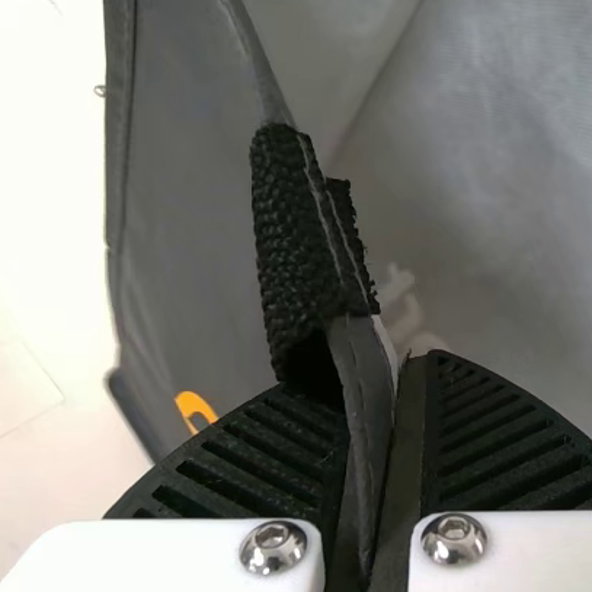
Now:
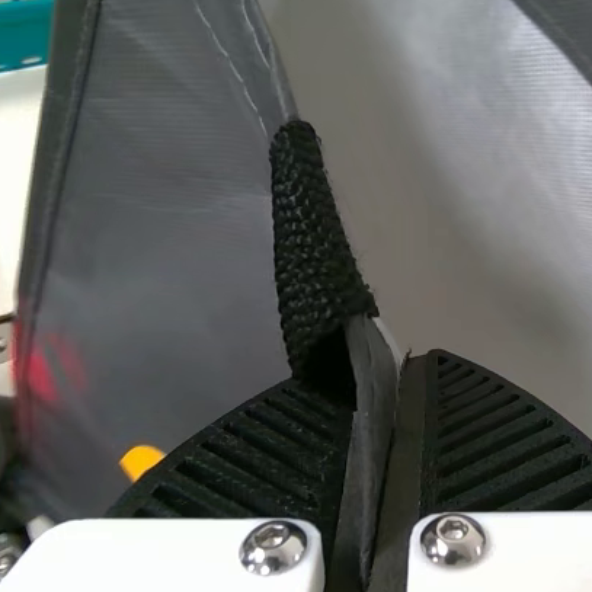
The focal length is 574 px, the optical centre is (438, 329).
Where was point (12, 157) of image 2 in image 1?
out of view
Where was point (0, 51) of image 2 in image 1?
out of view
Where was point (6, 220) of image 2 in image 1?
out of view
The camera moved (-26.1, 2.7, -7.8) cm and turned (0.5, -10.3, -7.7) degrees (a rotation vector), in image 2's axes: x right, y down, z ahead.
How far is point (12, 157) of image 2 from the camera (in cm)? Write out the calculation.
Match in image 1: out of view, so can't triangulate
Estimated depth ≈ 47.8 cm
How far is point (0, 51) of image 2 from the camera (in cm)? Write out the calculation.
Match in image 1: out of view, so can't triangulate
Estimated depth ≈ 49.0 cm
